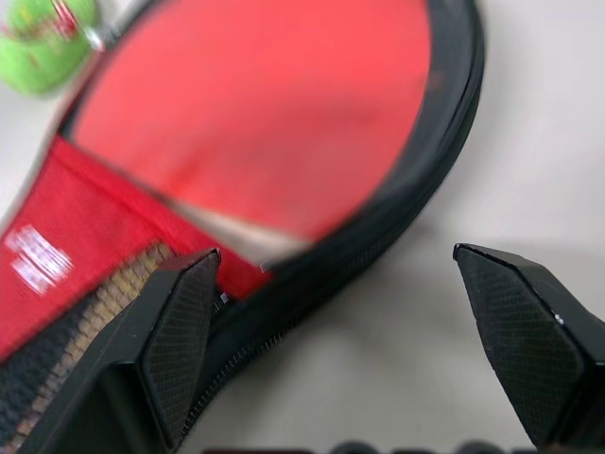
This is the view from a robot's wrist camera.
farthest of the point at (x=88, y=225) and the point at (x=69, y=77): the point at (x=69, y=77)
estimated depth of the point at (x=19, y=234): 15.8 cm
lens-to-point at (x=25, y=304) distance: 14.3 cm
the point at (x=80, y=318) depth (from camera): 13.5 cm
